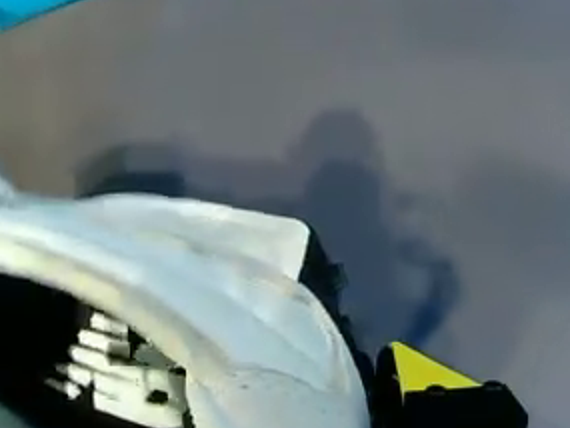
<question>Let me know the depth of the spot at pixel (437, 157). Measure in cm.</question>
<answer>38.5</answer>
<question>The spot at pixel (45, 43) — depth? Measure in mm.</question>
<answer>441</answer>
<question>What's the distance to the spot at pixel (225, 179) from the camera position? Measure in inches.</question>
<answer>16.3</answer>
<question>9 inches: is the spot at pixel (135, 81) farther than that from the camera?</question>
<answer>Yes.</answer>
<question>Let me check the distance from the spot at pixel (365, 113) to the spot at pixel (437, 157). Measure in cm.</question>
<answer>8.2</answer>
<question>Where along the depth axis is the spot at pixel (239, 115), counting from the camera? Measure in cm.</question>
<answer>41.0</answer>
